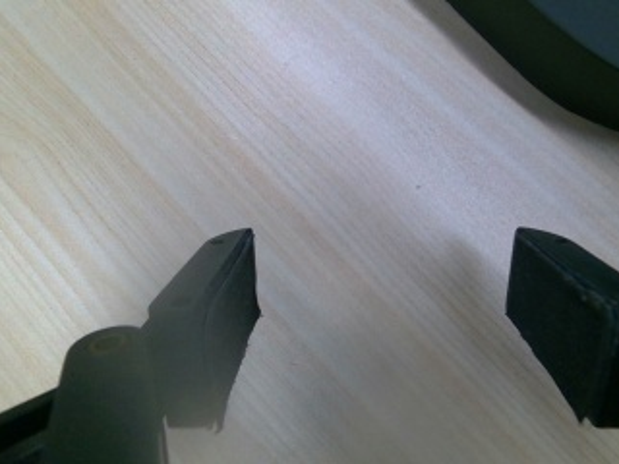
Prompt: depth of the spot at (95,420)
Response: 55 mm.

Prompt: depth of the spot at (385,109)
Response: 133 mm.

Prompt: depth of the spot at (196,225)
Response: 144 mm.

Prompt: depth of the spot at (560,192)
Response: 122 mm.

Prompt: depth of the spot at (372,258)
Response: 133 mm.

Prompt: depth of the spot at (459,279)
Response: 128 mm.

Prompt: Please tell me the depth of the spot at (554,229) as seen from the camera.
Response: 123 mm.

